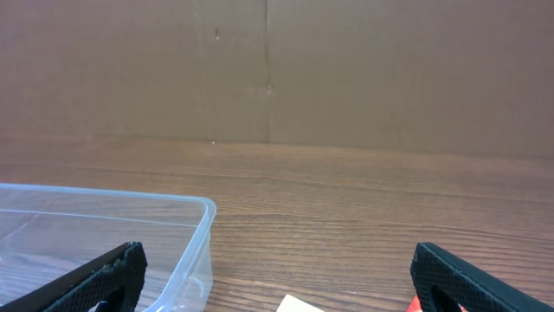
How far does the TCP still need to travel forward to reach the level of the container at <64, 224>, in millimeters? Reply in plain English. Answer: For the fingertips to be even with the container at <64, 224>, the arm must advance 202 millimeters.
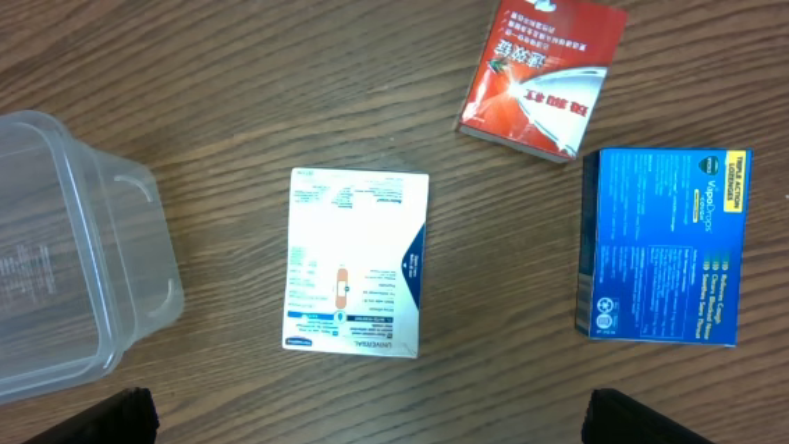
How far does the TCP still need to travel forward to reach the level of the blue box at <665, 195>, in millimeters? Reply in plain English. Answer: For the fingertips to be even with the blue box at <665, 195>, the arm must advance 175 millimeters.
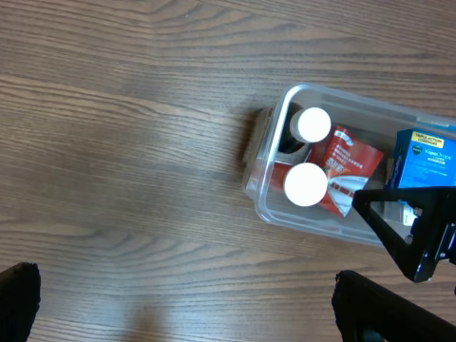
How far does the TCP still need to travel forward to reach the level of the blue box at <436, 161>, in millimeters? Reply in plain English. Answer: For the fingertips to be even with the blue box at <436, 161>, the arm must advance 231 millimeters.
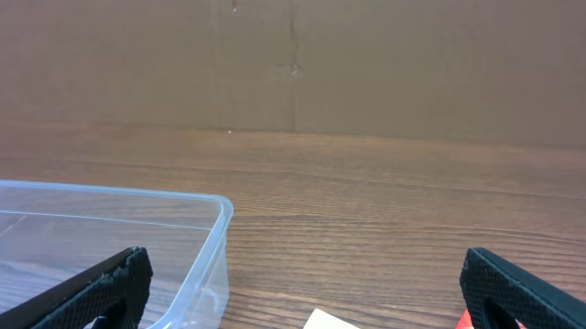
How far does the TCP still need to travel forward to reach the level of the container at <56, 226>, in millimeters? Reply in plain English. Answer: For the fingertips to be even with the container at <56, 226>, the arm must advance 203 millimeters.
